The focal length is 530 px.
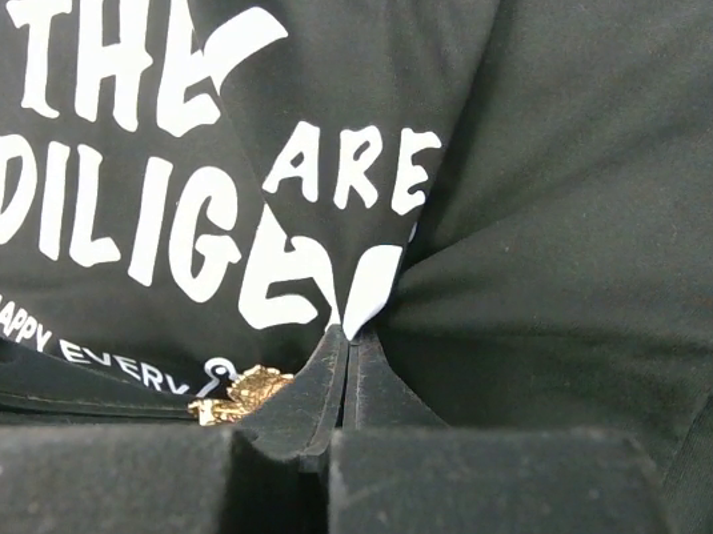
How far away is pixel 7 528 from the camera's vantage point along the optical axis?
1.20 inches

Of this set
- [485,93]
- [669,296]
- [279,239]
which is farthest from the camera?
[279,239]

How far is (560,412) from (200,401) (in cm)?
10.3

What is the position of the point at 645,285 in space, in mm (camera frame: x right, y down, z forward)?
(60, 4, 106)

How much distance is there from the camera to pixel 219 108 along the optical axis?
16.5 centimetres

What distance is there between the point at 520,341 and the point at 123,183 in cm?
14.7

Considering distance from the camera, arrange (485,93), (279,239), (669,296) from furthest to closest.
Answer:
(279,239)
(485,93)
(669,296)

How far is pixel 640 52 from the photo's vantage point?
112 mm

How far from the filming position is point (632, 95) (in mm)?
113

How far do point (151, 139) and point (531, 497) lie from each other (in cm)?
17.9

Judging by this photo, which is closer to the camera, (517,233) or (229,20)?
(517,233)

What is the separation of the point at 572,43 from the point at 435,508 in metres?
0.117

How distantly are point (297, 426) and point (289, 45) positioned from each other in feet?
0.332

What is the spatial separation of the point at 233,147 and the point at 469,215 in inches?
3.09

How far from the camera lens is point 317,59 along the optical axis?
0.136m

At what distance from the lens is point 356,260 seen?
13.3 centimetres

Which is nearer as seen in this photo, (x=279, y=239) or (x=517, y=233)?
(x=517, y=233)

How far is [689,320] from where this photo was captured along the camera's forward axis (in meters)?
0.104

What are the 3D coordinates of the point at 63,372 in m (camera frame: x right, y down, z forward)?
(-0.074, 0.027, 0.134)

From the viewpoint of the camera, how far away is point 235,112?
13.9cm

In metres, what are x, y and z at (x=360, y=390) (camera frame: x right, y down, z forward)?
(0.001, 0.023, 0.095)

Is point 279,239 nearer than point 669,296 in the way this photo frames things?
No

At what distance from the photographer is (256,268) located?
0.160 metres
